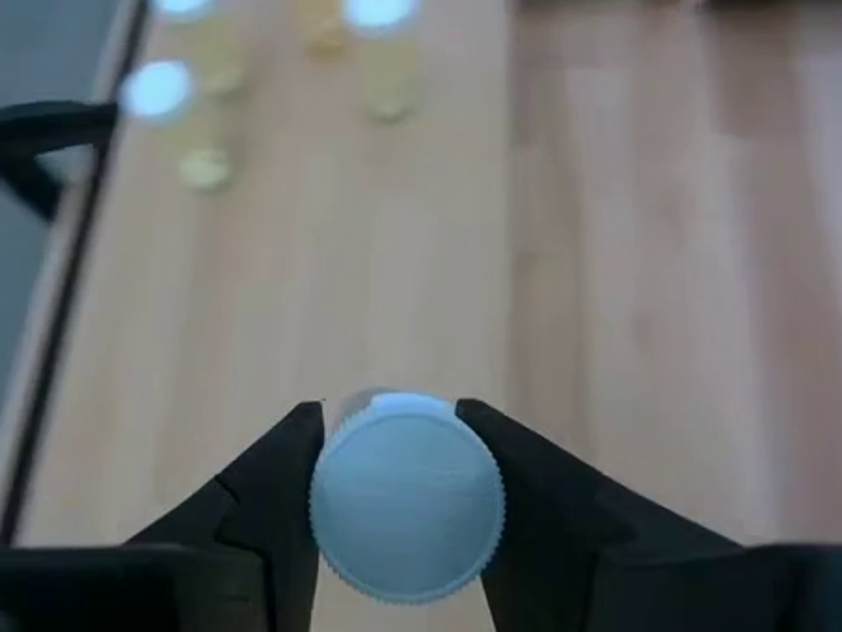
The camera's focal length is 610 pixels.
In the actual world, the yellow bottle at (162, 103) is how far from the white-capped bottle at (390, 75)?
about 0.106 meters
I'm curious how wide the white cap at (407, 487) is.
about 0.025 meters
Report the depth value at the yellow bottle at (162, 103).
about 0.233 meters
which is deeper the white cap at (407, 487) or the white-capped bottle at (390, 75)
the white-capped bottle
